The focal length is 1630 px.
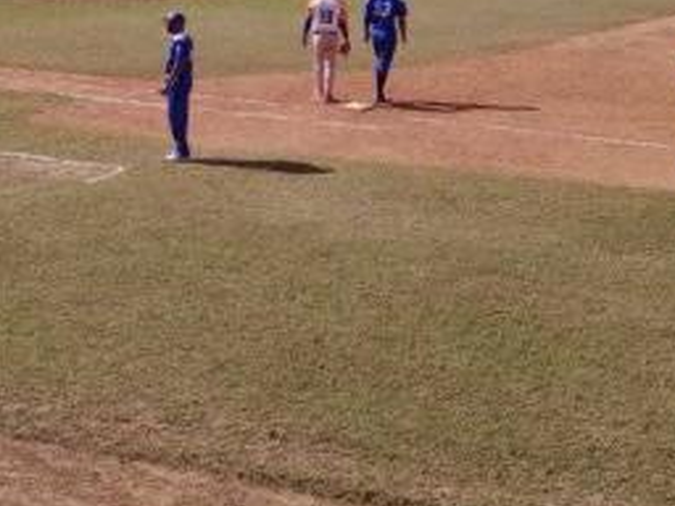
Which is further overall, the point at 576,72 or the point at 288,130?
the point at 576,72

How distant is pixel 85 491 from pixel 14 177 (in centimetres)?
848

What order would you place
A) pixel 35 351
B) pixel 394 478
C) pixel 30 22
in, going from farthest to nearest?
pixel 30 22, pixel 35 351, pixel 394 478

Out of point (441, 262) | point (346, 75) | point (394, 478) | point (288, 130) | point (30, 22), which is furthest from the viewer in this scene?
point (30, 22)

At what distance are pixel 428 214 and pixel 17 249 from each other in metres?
4.03

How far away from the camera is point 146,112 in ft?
71.7

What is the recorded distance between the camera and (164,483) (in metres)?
9.36

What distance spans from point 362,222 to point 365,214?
35 cm

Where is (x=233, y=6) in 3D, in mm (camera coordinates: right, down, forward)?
(-2263, -5406, 35570)

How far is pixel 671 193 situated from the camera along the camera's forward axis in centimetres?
1710

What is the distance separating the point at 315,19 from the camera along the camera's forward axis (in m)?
22.1

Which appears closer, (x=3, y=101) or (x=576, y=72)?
(x=3, y=101)

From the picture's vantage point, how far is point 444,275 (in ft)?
44.7

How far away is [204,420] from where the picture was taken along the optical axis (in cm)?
1029

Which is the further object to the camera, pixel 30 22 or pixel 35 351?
pixel 30 22

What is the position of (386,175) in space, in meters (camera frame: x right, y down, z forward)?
(0.51, -0.84, 17.70)

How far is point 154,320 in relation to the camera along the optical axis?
12220 mm

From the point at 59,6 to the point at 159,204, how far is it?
20389 millimetres

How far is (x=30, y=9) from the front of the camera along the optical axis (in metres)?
34.7

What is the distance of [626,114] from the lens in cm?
2243

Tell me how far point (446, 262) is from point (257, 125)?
7385mm

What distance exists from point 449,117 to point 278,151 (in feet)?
11.5

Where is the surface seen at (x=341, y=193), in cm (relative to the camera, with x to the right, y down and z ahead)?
(3, -60, 1670)
